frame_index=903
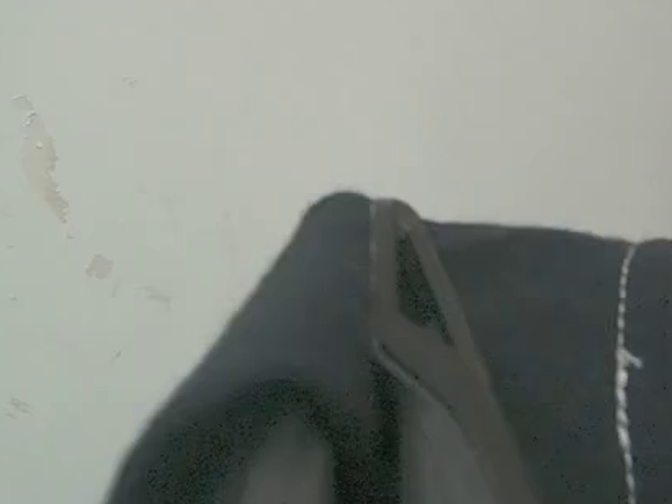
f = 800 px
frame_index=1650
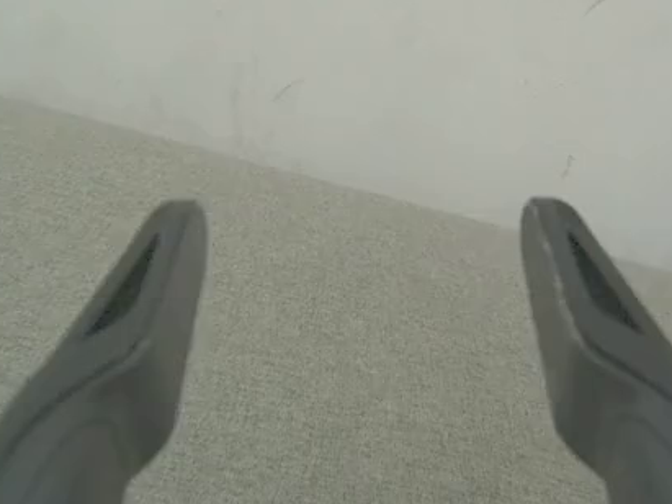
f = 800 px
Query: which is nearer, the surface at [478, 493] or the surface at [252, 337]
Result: surface at [478, 493]
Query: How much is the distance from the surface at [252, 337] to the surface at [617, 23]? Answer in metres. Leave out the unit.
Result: 0.405
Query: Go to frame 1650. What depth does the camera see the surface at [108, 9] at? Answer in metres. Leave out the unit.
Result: 0.623
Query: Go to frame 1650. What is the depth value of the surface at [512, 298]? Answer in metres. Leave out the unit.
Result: 0.416
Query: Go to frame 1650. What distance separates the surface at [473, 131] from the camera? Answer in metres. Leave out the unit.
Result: 0.644
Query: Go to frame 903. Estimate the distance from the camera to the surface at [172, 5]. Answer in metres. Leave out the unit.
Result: 0.579
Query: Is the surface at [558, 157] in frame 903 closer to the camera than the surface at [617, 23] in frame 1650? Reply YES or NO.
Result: NO
